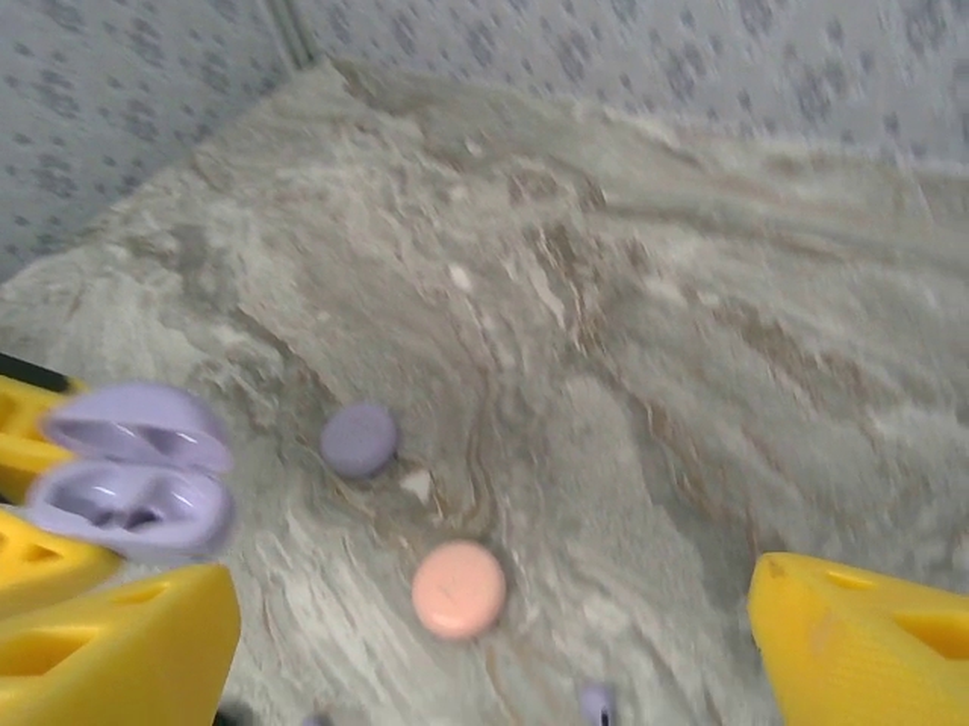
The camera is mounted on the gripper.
**Any idea how wide the lilac disc seen at <358, 442> is?
Options: 2 inches | 1 inch**
2 inches

**Please work out how wide the pink round disc seen at <459, 589> is.
Options: 3 inches | 2 inches**
2 inches

**Estimate how far from the lens the pink round disc seen at <459, 589> is.
Options: 8 inches | 12 inches**
12 inches

**Work out whether the lilac case or the lilac earbud seen at <597, 699> is the more distant one.
Options: the lilac earbud | the lilac case**
the lilac earbud

**What's the distance to the lilac disc seen at <358, 442> from the camera position?
Options: 8 inches | 15 inches**
15 inches

